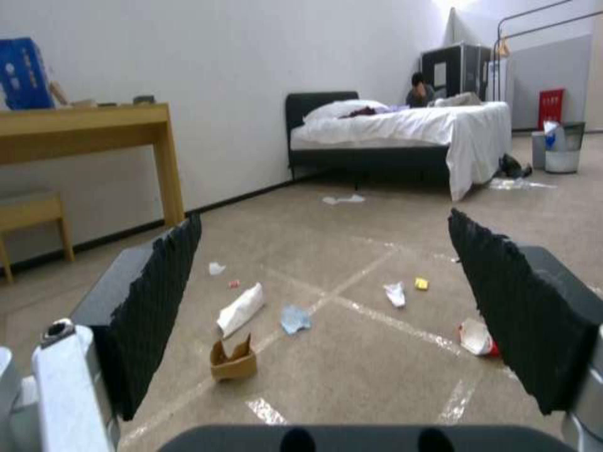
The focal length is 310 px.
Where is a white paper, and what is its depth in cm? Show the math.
Position in the image: (242, 309)
Opposite edges: (220, 327), (262, 293)
Size in pixels = sqrt((262 - 220)**2 + (327 - 293)**2) = 54 px
Actual size ~ 22.0 cm
Depth = focal length * actual size / size in pixels = 310 * 22.0 / 54 = 126.3 cm
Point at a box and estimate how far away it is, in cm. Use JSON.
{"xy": [24, 80], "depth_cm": 174.9}
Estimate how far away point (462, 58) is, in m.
5.158
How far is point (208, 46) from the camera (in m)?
2.884
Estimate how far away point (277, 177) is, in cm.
356.3
